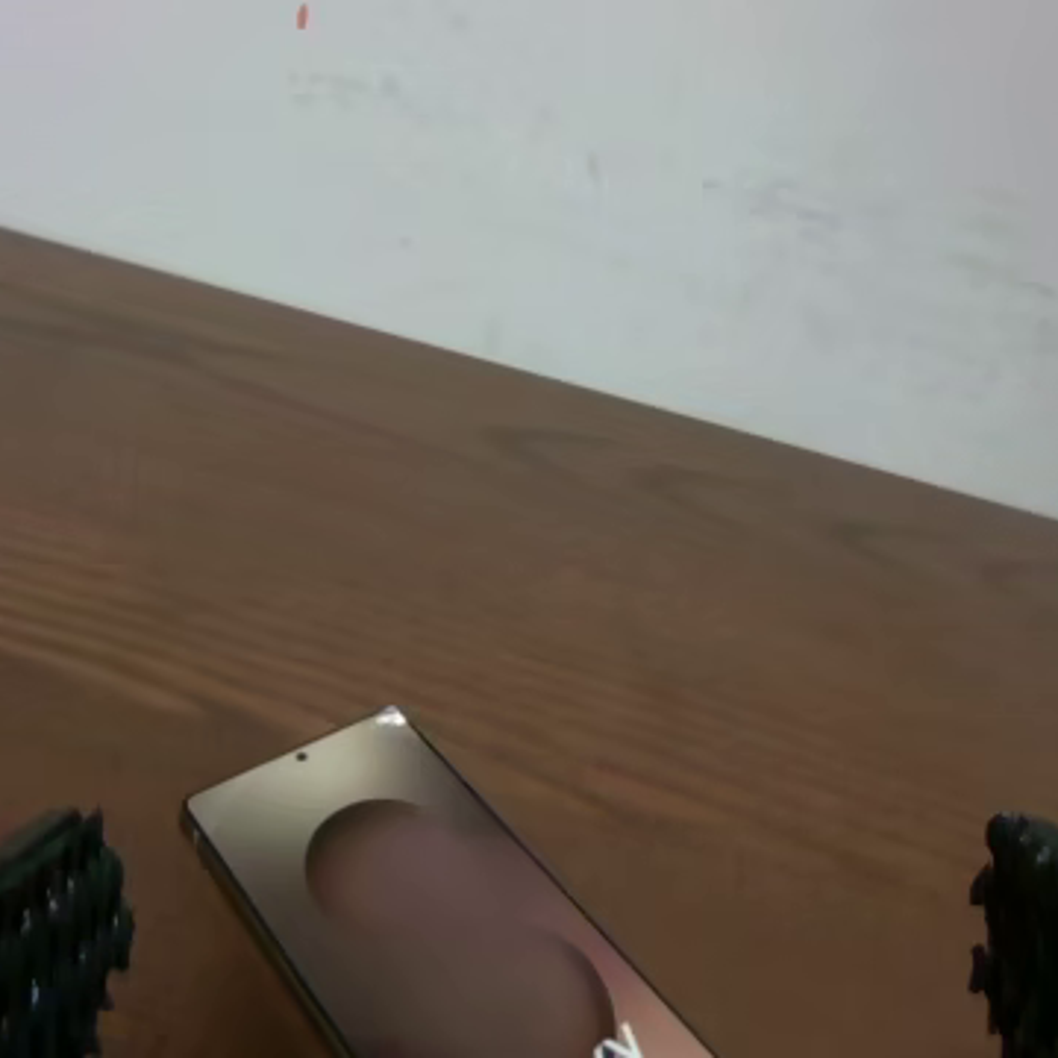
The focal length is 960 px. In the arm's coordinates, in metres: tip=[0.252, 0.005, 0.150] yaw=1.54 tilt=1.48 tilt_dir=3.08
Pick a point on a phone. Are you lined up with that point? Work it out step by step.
Phone: at (448, 959)
Going straight down, the gripper lands: below the image
Error right in the image ≈ 0.009 m
Error up in the image ≈ 0.091 m
Image right, in the arm's axes = (cos(yaw), sin(yaw)) = (cos(1.54), sin(1.54)) = (0.031, 1.000)
Image up, in the arm's axes = (-sin(yaw), cos(yaw)) = (-1.000, 0.031)
Move = error right × image right + error up × image up = 0.009 × (0.031, 1.000) + 0.091 × (-1.000, 0.031) = (-0.091, 0.012) m
Goal = tip + move = (0.252, 0.005) + (-0.091, 0.012) = (0.161, 0.017) m
Distance to move = √((-0.091)² + 0.012²) = 0.092 m
Lined up (within 0.02 m)? 0.092 ≥ 0.02, so no
